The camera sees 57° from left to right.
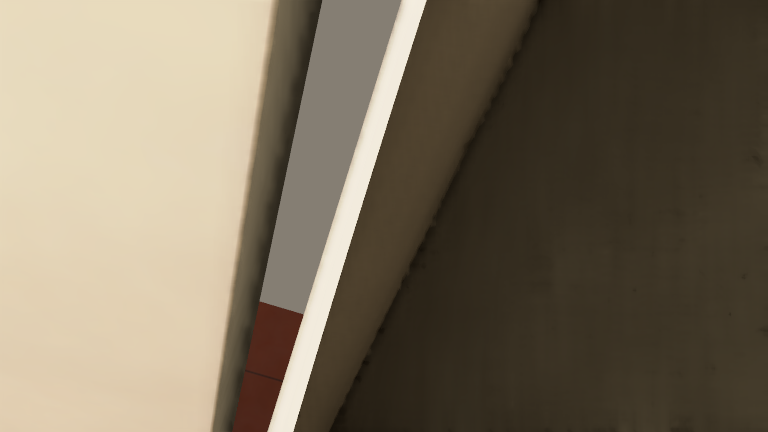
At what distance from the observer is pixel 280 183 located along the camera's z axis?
34.4cm

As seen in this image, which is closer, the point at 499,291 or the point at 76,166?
the point at 76,166

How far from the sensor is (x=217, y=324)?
0.308 metres

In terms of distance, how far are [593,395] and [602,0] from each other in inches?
6.13

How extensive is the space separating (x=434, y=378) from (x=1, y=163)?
21.1 cm

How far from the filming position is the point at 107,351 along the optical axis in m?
0.348

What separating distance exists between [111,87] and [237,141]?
0.040 metres

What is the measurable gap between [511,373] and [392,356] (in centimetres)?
28.6

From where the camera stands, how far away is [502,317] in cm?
26.1

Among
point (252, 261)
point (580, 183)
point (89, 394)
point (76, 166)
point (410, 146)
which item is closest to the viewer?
point (580, 183)

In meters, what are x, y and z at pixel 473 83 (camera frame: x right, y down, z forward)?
(0.053, -0.079, 0.421)

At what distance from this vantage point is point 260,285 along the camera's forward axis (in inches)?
16.56

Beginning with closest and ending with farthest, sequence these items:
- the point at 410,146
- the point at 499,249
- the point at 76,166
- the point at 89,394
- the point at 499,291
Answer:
the point at 76,166 < the point at 499,291 < the point at 499,249 < the point at 89,394 < the point at 410,146

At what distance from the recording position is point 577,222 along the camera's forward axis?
0.697 ft

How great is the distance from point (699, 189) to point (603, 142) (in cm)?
6.7

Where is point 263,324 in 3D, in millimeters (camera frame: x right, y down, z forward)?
(-188, 170, 1102)

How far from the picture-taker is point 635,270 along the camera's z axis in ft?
0.538

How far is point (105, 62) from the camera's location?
0.205 metres

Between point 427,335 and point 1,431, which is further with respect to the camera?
point 1,431

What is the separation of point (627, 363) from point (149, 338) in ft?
0.791

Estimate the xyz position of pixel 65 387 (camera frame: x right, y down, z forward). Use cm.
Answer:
(-17.7, 9.6, 39.3)

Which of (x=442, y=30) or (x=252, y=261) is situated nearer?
(x=252, y=261)

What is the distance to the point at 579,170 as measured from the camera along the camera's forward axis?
22.5 centimetres
